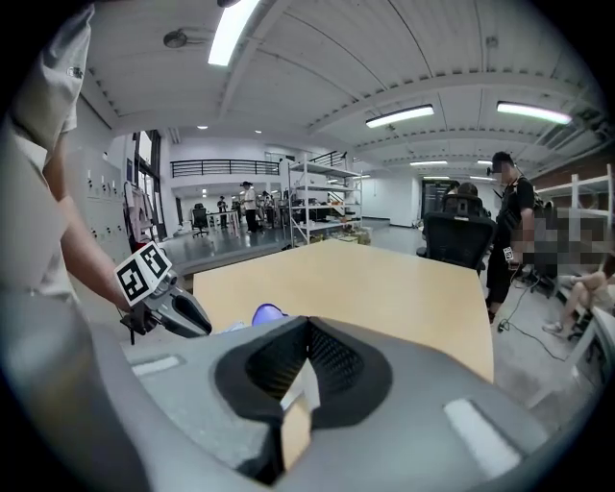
### closer to camera: point (x=420, y=321) or point (x=308, y=186)?
point (x=420, y=321)

### If you stretched a string from point (x=405, y=159) straight to point (x=334, y=227), how long would it be in m?
approx. 4.04 meters

### Measured from the camera, is point (x=422, y=136) farther than point (x=279, y=287)?
yes

### What distance is point (x=334, y=227) from the camera at in m?
approx. 4.15 meters

### Tell me how far into the scene point (x=224, y=275) sits, measured from the camera. Answer in m.
approx. 0.63 meters

### Roughly how far is point (x=308, y=186) from point (x=420, y=321) in the actual scene in m?
approx. 2.84 meters

### What's the straight distance from point (x=224, y=275) over to point (x=422, y=136) in m?
approx. 4.81 meters

